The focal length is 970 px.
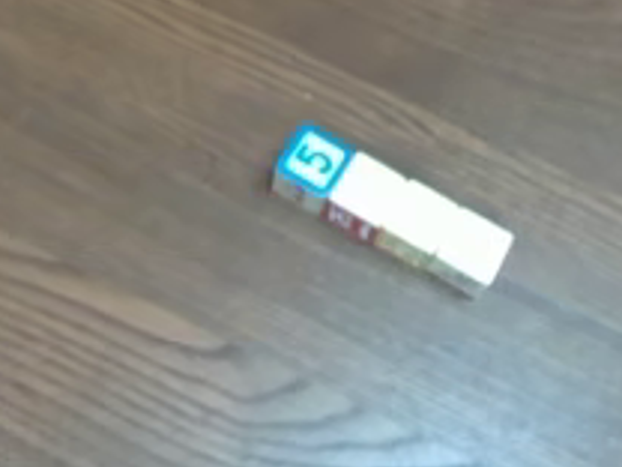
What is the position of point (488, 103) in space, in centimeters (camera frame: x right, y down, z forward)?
(10.1, -7.4, 54.1)

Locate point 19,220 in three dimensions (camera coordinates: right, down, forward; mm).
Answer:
(-143, -8, 499)

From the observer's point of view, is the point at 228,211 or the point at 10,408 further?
the point at 228,211

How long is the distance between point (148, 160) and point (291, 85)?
0.088 meters

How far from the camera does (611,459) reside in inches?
19.15

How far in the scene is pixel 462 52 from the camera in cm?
55.1

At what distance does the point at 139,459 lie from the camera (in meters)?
0.469

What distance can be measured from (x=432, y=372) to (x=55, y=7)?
0.282 m

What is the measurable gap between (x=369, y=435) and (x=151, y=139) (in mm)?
188

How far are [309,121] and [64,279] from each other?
0.490 ft

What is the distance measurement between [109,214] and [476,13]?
23.8 centimetres

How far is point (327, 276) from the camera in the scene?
1.649 feet

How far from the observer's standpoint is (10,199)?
50.1cm

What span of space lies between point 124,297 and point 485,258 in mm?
178

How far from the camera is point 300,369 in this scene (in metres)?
0.488

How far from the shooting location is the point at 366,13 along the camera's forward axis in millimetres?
552

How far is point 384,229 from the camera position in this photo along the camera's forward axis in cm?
48.3

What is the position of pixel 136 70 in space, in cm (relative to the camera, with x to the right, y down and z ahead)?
(-9.4, -8.9, 52.9)

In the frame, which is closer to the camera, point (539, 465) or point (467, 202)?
point (539, 465)

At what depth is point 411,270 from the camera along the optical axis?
507mm

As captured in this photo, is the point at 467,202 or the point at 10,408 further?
the point at 467,202
